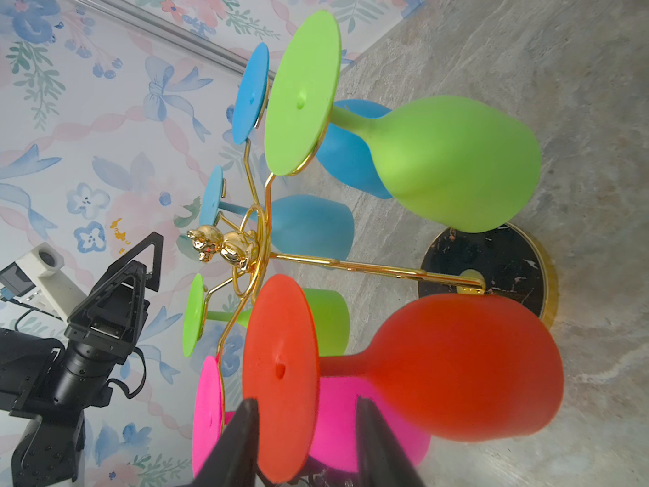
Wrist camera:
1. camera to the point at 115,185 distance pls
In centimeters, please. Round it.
64cm
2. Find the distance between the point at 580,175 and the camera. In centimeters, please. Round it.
32cm
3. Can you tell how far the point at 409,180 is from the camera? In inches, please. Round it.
8in
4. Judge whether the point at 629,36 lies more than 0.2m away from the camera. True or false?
True
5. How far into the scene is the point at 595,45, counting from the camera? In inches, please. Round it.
13in
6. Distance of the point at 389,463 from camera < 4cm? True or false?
False
